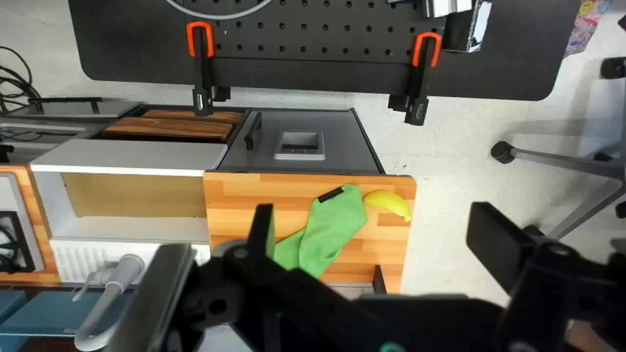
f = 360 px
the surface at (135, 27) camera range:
48.2 cm.
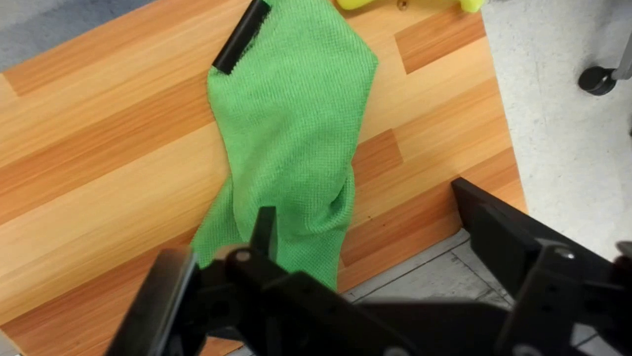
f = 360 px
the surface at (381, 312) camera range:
9.2 cm.
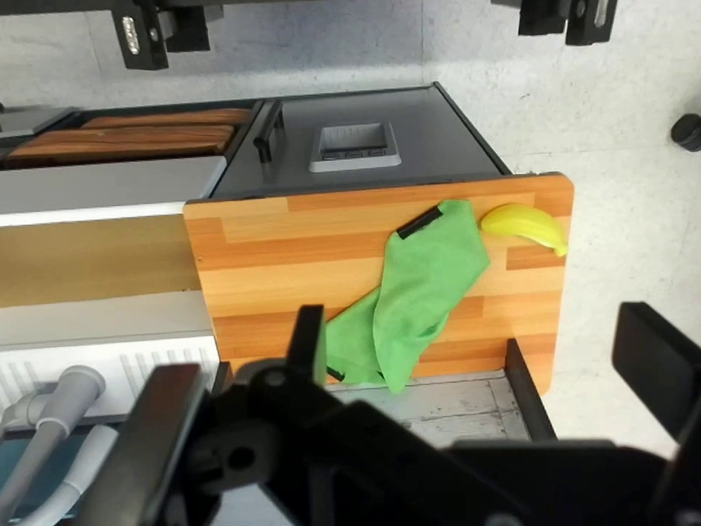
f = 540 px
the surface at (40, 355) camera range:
66.8 cm.
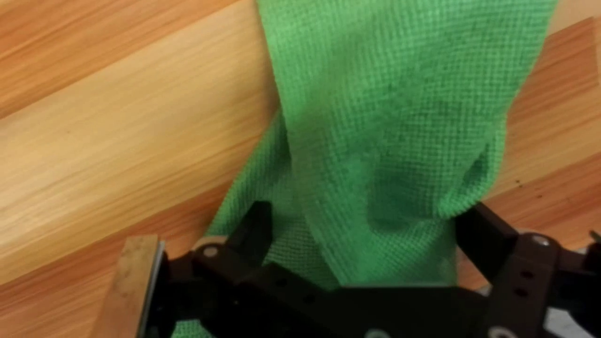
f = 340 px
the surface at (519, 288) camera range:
8.5 cm.
